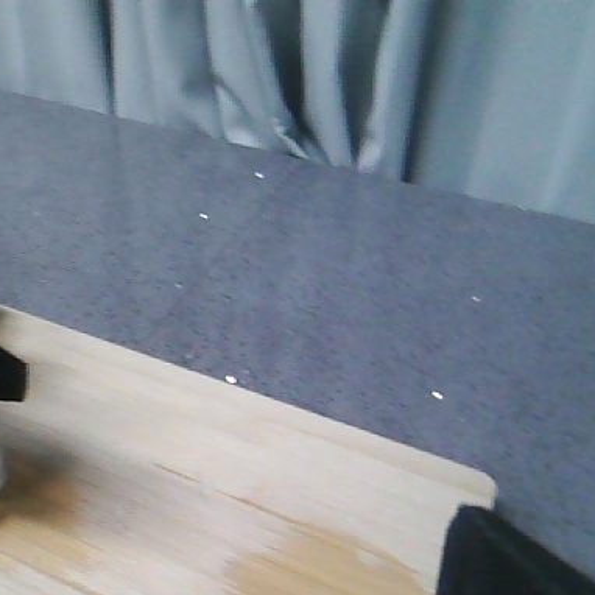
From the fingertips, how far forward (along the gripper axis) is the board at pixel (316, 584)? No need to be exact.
Approximately 17 cm.

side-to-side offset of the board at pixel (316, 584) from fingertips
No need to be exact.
Right: 5 cm.

